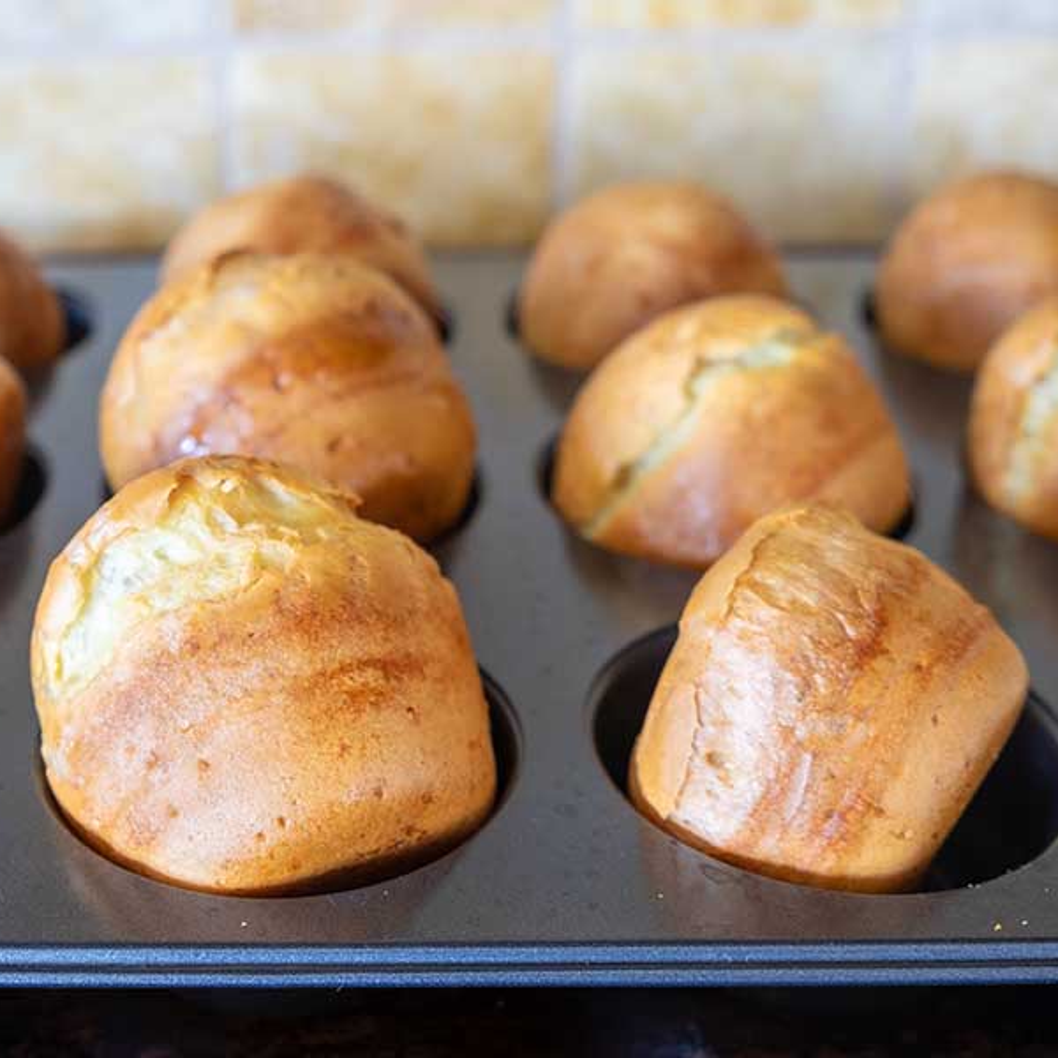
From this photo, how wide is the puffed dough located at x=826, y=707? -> 5.9 cm
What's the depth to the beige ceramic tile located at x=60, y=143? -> 66.5 cm
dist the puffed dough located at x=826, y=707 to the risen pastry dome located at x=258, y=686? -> 9.5 cm
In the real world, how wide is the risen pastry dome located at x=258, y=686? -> 6.9 cm
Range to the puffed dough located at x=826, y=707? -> 40.4 cm
